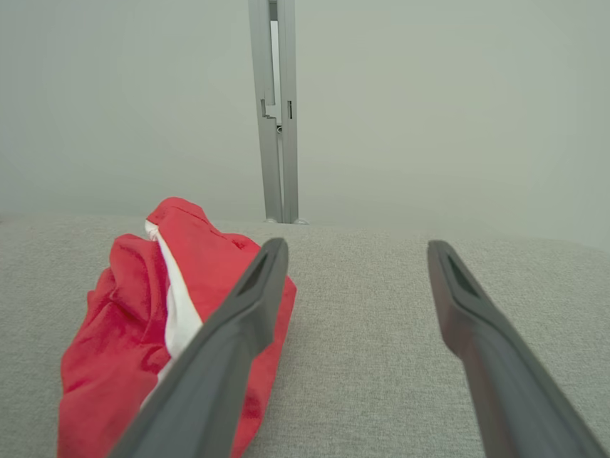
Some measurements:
Report the depth value at the spot at pixel (222, 179). Answer in millimeters. Leave out the unit.
800
Estimate how far from the lens the spot at pixel (3, 81) is. Answer in millimeters. Leave out the unit.
763
Is the spot at pixel (590, 174) less than 400 millimeters away from where the picture was taken?
No
Please compare the spot at pixel (581, 265) and the spot at pixel (120, 152) and say which is nearer to the camera.
spot at pixel (581, 265)
Quick check: how far is the spot at pixel (87, 120) from the spot at pixel (120, 152)? Answer in millimeters. Leave out the unit.
88
